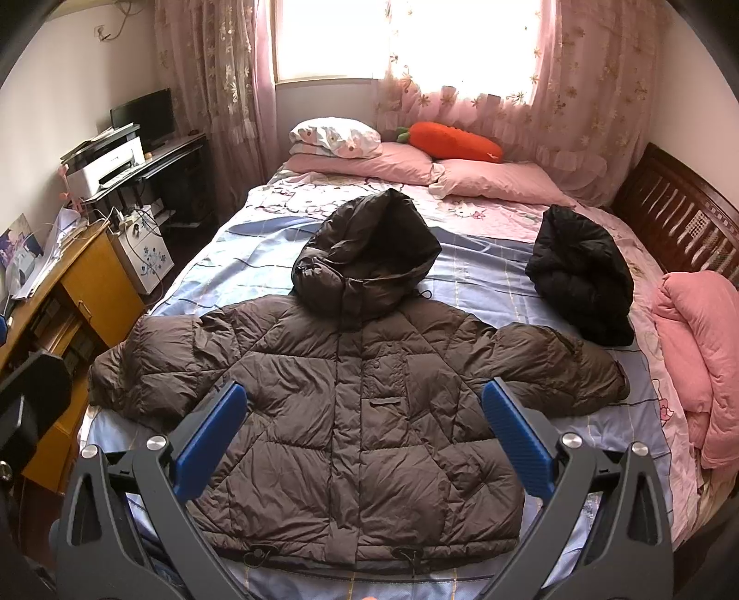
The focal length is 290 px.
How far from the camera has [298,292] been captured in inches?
24.90

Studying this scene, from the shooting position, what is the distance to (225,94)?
1.160 meters

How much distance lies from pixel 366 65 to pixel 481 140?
2.480 ft

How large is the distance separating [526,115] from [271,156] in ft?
5.000

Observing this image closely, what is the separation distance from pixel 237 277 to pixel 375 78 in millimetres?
1284

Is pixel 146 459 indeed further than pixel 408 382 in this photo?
No

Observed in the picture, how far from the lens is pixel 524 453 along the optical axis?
77mm

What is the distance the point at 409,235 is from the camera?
2.147 ft

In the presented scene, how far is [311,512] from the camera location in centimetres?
33.8

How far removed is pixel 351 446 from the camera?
0.420 metres

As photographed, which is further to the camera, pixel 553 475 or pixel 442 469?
pixel 442 469

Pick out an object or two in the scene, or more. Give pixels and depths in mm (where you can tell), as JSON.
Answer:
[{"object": "pink quilt", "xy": [698, 360]}, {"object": "orange carrot cushion", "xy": [455, 141], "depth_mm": 1234}]

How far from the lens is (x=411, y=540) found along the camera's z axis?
0.976ft

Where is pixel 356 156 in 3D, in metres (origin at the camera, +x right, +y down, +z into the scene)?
(-0.037, -0.655, 1.171)

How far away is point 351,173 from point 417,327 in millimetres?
907

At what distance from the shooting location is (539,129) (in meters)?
1.139

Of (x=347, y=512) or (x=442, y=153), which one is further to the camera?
(x=442, y=153)

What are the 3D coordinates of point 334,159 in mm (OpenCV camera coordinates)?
(-142, -652, 1187)
